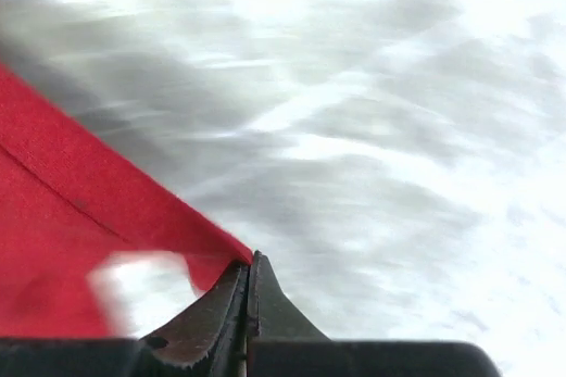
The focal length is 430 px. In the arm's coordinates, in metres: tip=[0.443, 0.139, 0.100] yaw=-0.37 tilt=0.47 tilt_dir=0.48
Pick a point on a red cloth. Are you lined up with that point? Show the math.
Red cloth: pixel (22, 201)
Going straight down, the gripper lands at: (205, 166)
Gap right in the picture ≈ -0.087 m
Gap up in the picture ≈ -0.004 m
Picture right, in the arm's axes = (cos(yaw), sin(yaw)) = (cos(-0.37), sin(-0.37)) = (0.932, -0.362)
Picture up, in the arm's axes = (-sin(yaw), cos(yaw)) = (0.362, 0.932)
Move = gap right × picture right + gap up × picture up = -0.087 × (0.932, -0.362) + (-0.004) × (0.362, 0.932) = (-0.083, 0.028) m
New position = tip + move = (0.443, 0.139) + (-0.083, 0.028) = (0.360, 0.167) m
Distance to move = √((-0.083)² + 0.028²) = 0.088 m
Lined up (within 0.02 m)? 0.088 ≥ 0.02, so no
